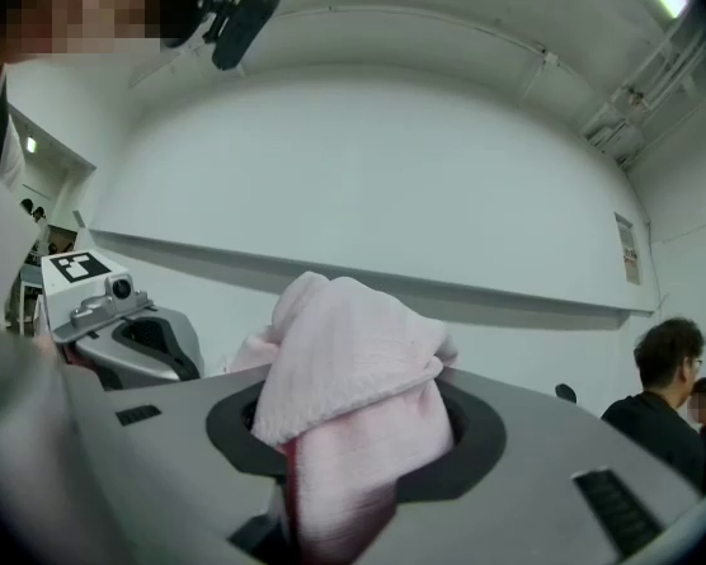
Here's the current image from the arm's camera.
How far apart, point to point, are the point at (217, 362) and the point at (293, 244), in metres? 0.740 metres
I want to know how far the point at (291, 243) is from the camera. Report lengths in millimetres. 737 millimetres
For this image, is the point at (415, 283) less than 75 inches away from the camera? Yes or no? yes
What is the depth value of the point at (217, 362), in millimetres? 843 millimetres
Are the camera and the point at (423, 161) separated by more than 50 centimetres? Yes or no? yes
